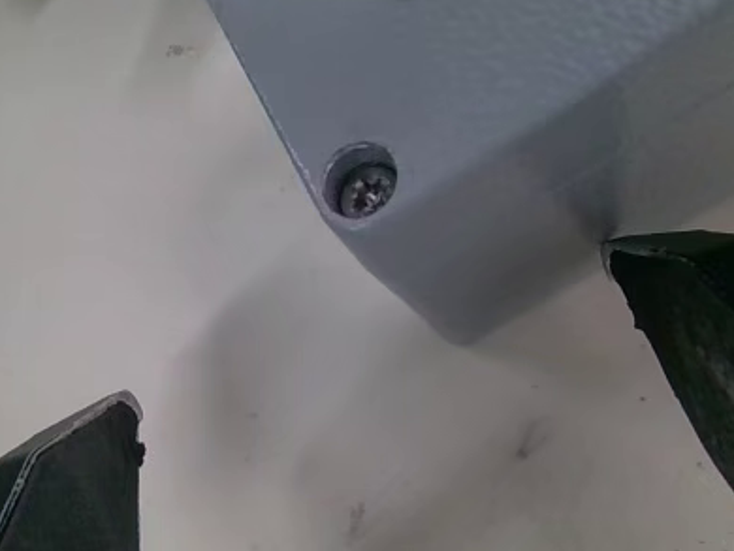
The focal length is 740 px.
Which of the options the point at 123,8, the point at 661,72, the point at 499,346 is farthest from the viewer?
the point at 123,8

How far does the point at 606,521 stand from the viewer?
0.10 metres

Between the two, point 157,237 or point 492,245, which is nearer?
point 492,245

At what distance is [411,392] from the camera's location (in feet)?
0.38

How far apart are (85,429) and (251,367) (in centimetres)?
3.7

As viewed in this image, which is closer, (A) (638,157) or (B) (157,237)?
(A) (638,157)

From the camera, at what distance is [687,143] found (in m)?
0.09

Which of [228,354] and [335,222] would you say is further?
[228,354]

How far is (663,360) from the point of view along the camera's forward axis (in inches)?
3.87

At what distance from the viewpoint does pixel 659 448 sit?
0.11m

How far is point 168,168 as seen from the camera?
14.6 cm

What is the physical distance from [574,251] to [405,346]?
0.107 ft

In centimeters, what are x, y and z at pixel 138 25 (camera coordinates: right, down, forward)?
(-5.1, -5.6, 16.2)

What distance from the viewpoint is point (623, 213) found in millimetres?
96

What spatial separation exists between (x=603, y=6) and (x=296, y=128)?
3.1 cm

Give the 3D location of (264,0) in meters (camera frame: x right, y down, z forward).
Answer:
(-0.012, -0.031, 0.083)

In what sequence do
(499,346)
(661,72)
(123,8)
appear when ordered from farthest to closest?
(123,8) > (499,346) > (661,72)

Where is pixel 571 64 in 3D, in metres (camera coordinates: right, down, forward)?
(0.018, -0.019, 0.068)

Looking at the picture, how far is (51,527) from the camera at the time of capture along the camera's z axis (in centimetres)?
7.3

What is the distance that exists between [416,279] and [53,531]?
0.159 feet

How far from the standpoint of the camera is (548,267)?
10.2cm
